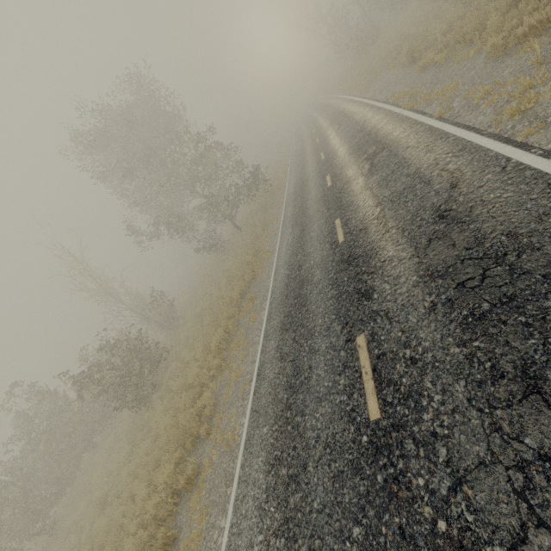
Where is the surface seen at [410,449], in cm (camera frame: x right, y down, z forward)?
(158, 204, 322)

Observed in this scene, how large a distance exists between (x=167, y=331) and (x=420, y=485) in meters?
24.4

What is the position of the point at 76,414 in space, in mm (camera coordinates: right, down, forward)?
(-14277, 9960, 19734)

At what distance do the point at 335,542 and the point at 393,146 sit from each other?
387 inches

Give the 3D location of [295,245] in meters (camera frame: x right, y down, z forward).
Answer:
(0.81, -1.18, 10.97)

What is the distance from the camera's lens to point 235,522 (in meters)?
4.95

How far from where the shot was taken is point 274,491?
4.57m

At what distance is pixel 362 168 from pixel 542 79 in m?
5.03

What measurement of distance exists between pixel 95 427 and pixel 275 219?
1890cm

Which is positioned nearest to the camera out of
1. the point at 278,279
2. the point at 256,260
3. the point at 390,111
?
the point at 278,279

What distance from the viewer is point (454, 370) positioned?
336 centimetres

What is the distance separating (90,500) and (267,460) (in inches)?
582

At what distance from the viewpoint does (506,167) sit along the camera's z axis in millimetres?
4691

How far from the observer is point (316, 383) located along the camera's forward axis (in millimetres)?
5215

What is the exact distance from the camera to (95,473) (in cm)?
1605

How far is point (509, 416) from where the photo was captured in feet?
8.86

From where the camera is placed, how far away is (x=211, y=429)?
26.7 feet

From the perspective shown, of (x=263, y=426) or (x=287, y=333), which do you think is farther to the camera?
(x=287, y=333)

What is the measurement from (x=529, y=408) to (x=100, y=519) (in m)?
13.8

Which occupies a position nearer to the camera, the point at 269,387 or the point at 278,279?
the point at 269,387

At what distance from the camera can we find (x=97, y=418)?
63.7ft

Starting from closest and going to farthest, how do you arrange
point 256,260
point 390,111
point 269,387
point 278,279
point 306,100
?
point 269,387
point 278,279
point 390,111
point 256,260
point 306,100

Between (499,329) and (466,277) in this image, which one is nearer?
(499,329)
